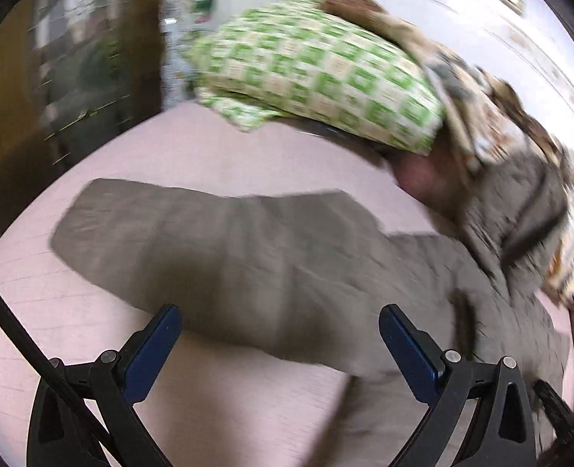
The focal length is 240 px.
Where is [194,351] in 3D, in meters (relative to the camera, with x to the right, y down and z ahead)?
(-0.076, 0.098, 0.167)

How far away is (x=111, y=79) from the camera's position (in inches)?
18.72

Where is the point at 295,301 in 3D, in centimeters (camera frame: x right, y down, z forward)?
(0.7, 5.5, 18.4)

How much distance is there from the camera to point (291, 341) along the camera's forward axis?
0.545 ft

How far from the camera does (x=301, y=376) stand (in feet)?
0.563

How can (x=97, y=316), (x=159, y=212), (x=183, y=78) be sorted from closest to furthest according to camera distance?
(x=97, y=316) < (x=159, y=212) < (x=183, y=78)

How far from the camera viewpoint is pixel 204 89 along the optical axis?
0.429 metres

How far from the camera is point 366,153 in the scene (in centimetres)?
45.0

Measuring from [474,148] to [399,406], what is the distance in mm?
413

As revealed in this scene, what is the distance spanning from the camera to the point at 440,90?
0.910 ft

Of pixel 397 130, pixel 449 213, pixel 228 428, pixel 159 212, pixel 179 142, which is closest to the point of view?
pixel 228 428

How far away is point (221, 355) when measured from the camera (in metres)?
0.171

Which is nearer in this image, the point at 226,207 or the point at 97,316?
the point at 97,316

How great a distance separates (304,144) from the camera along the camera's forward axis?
40.9cm

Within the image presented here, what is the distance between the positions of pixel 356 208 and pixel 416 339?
17.5 centimetres

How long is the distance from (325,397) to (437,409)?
0.151 m

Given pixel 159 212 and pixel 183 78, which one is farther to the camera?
pixel 183 78

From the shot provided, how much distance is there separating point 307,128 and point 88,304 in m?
0.465

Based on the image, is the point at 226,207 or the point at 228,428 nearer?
the point at 228,428

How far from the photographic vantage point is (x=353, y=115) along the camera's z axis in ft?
1.122

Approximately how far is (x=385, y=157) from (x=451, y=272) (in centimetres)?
31.3

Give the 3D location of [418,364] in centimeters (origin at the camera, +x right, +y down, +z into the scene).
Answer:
(4.9, 4.8, 6.7)

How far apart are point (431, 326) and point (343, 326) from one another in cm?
10.6
